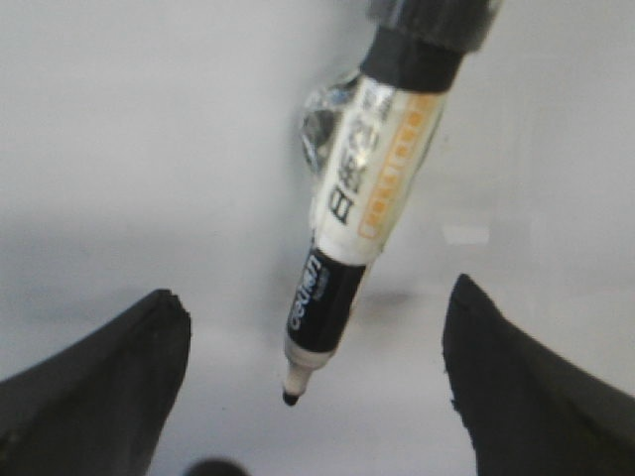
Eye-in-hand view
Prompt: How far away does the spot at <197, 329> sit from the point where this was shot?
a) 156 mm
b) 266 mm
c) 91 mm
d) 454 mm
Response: a

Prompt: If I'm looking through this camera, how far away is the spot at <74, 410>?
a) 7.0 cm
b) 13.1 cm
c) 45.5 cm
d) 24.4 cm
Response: a

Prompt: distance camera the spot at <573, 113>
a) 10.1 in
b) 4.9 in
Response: b

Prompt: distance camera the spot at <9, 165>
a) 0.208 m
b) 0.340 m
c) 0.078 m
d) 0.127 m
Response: d

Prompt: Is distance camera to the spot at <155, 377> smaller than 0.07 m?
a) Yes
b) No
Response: b

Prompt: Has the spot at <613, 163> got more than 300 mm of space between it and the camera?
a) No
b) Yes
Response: a

